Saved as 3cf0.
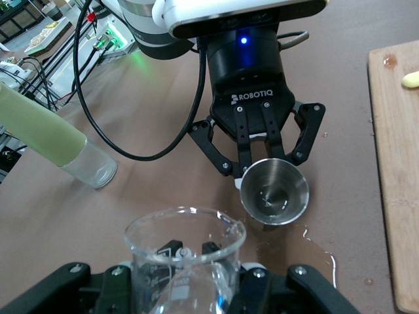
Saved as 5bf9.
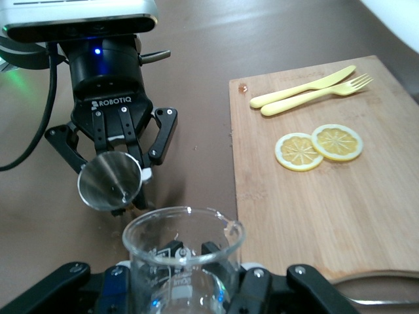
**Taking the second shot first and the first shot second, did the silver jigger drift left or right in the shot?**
Right.

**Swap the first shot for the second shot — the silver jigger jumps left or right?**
Left.

